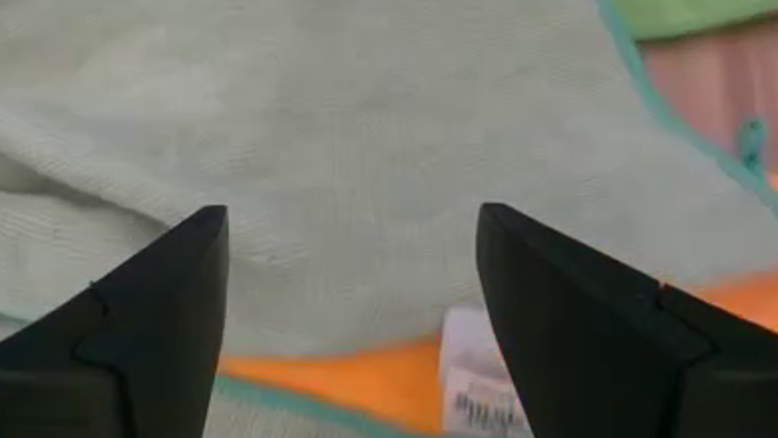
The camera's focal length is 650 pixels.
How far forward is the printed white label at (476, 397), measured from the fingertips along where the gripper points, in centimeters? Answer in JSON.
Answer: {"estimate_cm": 4.3}
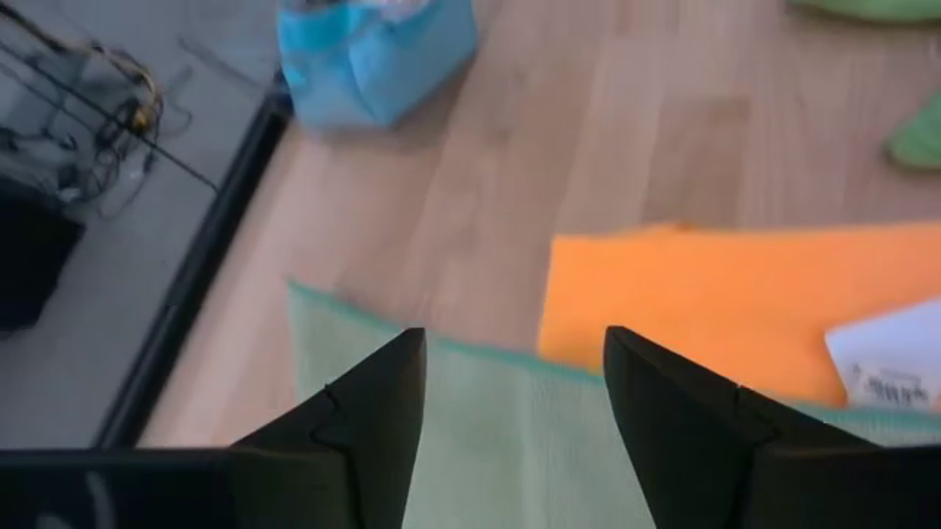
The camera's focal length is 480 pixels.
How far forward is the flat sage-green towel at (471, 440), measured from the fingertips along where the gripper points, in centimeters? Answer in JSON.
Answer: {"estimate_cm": 10.6}
